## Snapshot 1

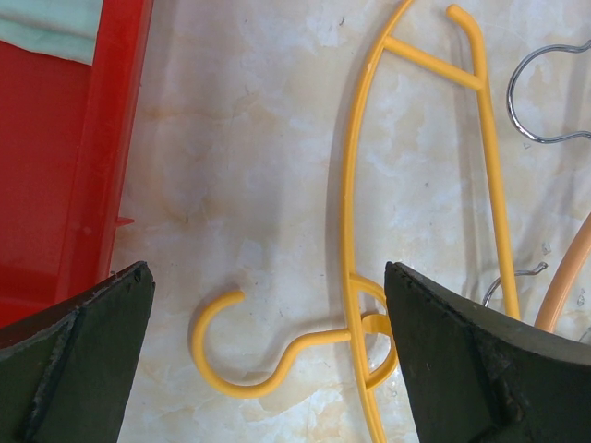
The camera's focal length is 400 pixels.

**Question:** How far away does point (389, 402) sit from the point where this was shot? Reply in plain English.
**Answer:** Close to 24 cm.

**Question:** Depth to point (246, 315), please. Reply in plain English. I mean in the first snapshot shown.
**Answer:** 23 cm, roughly.

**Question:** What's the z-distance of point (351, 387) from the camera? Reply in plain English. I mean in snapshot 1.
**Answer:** The camera is 24 cm from point (351, 387).

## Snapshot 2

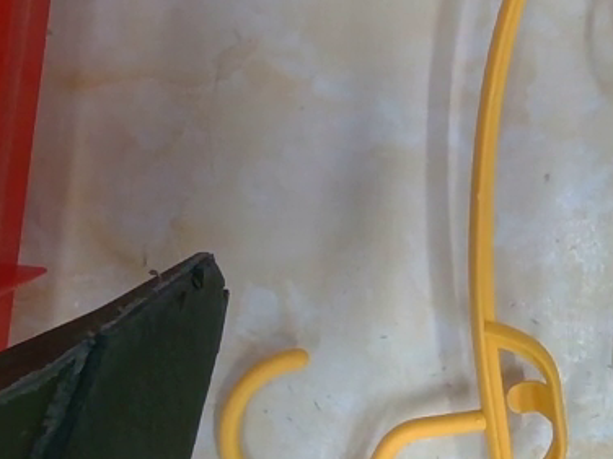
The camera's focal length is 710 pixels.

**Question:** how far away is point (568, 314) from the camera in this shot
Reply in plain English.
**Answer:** About 24 cm from the camera.

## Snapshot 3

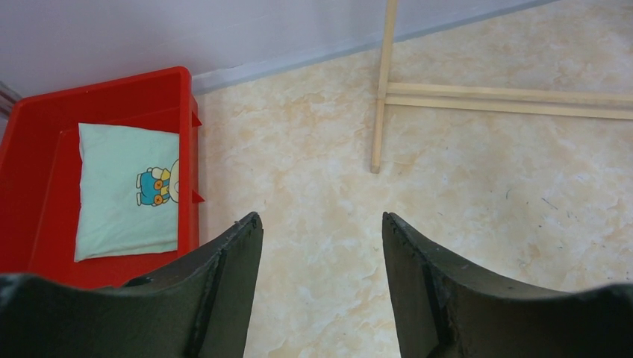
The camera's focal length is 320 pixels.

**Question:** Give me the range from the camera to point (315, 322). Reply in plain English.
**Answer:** Roughly 41 cm from the viewpoint.

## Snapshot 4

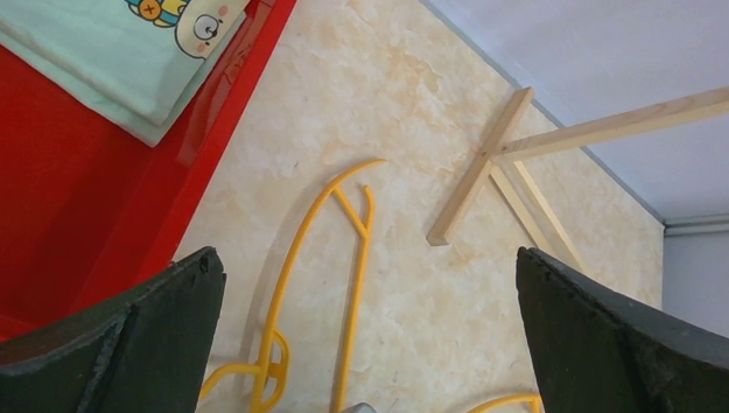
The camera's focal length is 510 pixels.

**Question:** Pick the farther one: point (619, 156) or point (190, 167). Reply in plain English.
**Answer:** It's point (619, 156).

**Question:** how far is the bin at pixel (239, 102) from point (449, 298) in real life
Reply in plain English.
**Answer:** Best guess: 32 cm.

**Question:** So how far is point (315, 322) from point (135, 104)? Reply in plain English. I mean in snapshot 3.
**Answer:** Somewhere around 47 cm.

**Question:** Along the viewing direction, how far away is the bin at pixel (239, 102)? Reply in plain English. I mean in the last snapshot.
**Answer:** Close to 31 cm.

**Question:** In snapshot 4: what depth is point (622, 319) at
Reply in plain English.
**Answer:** About 9 cm.

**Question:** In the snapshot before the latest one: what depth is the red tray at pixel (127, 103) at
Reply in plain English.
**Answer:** 55 cm, roughly.

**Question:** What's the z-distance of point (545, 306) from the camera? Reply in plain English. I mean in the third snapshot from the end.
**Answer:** That's 24 cm.

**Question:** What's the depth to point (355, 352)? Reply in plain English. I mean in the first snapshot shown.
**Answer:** Around 23 cm.

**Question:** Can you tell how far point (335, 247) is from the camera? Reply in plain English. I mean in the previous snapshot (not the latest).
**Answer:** About 45 cm.

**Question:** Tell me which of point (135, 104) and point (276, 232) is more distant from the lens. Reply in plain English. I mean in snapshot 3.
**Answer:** The more distant is point (135, 104).

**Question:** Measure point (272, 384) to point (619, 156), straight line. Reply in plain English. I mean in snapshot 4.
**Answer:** It comes to 67 cm.

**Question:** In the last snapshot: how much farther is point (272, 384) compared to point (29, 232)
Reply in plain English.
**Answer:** Approximately 9 cm.

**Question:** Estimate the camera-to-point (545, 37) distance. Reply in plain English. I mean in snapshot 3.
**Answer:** I'd estimate 58 cm.

